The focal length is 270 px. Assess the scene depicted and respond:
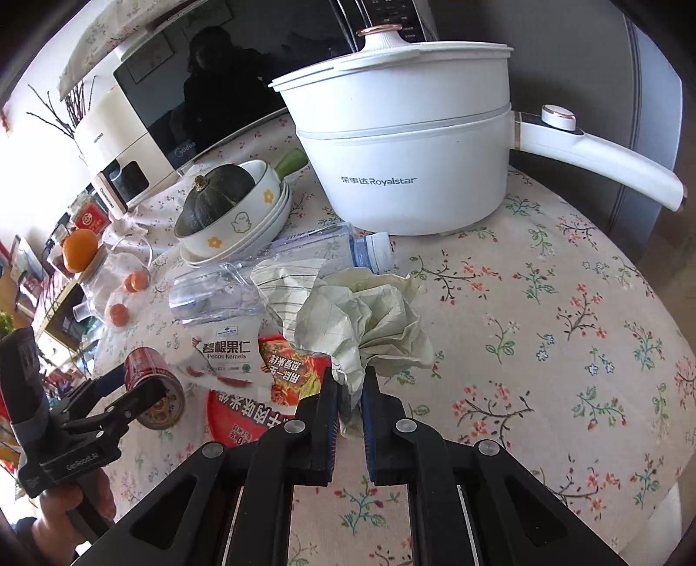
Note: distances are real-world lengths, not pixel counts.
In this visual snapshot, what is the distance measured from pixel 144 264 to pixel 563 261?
60.9 cm

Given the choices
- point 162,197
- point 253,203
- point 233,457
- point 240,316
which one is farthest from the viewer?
point 162,197

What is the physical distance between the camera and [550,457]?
0.114 m

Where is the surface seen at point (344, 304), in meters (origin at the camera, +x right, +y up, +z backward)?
(-0.003, 0.001, -0.125)

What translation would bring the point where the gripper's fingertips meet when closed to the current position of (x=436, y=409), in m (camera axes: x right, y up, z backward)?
(0.056, -0.032, -0.032)

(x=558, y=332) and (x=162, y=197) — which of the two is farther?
(x=162, y=197)

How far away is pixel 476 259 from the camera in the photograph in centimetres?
21.9

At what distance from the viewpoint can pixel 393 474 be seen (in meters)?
0.064

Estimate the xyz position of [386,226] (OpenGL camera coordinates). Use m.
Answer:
(0.034, 0.074, -0.238)

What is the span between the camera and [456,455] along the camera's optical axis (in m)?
0.067

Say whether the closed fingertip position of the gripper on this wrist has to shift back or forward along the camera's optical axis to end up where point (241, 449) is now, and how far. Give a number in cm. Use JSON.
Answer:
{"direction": "back", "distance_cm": 5.9}

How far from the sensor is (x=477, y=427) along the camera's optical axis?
0.145 metres

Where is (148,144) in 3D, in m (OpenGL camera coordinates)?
(-0.403, 0.324, -0.347)

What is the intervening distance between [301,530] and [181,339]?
9.96 inches

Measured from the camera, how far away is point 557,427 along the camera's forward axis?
123 mm

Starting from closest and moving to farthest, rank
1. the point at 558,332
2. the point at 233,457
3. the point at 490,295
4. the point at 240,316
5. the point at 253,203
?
the point at 233,457
the point at 558,332
the point at 490,295
the point at 240,316
the point at 253,203

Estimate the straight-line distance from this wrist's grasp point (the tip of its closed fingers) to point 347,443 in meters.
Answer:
0.067

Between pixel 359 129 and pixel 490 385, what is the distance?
0.660 feet

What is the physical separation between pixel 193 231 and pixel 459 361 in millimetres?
297

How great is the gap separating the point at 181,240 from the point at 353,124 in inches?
9.43

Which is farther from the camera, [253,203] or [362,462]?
[253,203]

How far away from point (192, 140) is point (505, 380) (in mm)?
489

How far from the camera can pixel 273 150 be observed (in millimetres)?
376

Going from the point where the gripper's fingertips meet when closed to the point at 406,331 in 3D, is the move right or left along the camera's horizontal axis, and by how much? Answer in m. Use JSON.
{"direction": "right", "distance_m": 0.027}

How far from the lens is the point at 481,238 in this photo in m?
0.228

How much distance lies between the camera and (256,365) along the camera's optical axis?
20.1cm

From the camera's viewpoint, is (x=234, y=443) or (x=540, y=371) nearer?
(x=540, y=371)
